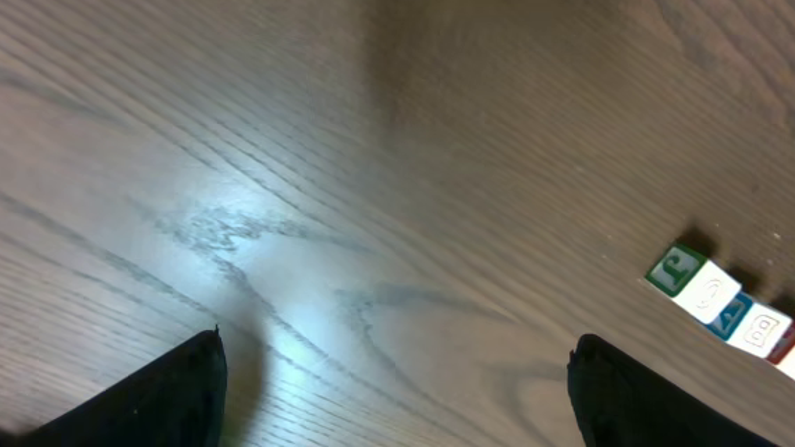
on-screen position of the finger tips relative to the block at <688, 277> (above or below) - below
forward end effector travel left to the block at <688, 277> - 13.9 cm
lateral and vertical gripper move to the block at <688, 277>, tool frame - 16.5 cm right, then 8.1 cm down
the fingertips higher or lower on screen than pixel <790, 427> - higher
